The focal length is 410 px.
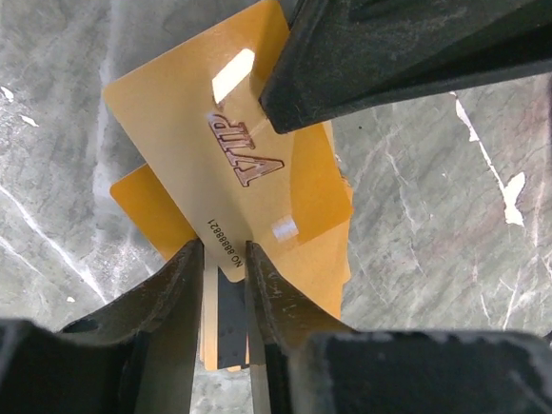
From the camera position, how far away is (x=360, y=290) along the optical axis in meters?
0.196

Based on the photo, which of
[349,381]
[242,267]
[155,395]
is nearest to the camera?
[349,381]

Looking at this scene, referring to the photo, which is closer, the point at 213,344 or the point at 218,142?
the point at 218,142

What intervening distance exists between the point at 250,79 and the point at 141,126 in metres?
0.036

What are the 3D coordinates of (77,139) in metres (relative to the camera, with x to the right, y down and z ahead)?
(-0.061, -0.021, 0.121)

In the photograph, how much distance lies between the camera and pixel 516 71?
0.307 ft

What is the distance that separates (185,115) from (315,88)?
4.1 cm

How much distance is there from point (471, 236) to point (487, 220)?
10mm

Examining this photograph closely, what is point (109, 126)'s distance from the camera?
0.403 ft

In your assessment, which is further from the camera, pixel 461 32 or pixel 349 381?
pixel 461 32

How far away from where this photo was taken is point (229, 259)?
0.149 metres

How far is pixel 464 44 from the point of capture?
0.098 meters

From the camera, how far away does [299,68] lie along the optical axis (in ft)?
0.345

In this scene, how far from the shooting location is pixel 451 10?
94 millimetres

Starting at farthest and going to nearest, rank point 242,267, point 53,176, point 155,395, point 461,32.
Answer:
1. point 242,267
2. point 53,176
3. point 461,32
4. point 155,395

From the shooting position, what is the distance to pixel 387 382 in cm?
3.2

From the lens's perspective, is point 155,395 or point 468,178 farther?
point 468,178

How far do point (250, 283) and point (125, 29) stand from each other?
81 millimetres

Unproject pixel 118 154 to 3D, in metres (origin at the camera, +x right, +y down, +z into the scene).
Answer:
(-0.051, -0.017, 0.128)

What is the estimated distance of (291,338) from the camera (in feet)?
0.226

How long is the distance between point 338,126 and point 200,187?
2.18 inches

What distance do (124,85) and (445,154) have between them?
130mm

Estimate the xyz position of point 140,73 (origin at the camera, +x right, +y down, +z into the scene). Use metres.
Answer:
(-0.038, -0.037, 0.112)
